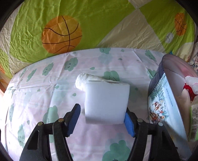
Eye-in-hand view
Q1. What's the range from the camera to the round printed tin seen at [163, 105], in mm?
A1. Its depth is about 71mm.

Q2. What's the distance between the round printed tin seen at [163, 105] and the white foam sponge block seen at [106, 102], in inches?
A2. Somewhere around 3.1in.

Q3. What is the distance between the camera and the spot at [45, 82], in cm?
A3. About 17.5cm.

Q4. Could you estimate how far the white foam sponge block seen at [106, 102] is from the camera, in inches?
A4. Somewhere near 3.4in.

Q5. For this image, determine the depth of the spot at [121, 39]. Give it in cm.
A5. The depth is 23.6cm.

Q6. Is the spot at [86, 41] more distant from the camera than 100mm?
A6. Yes.

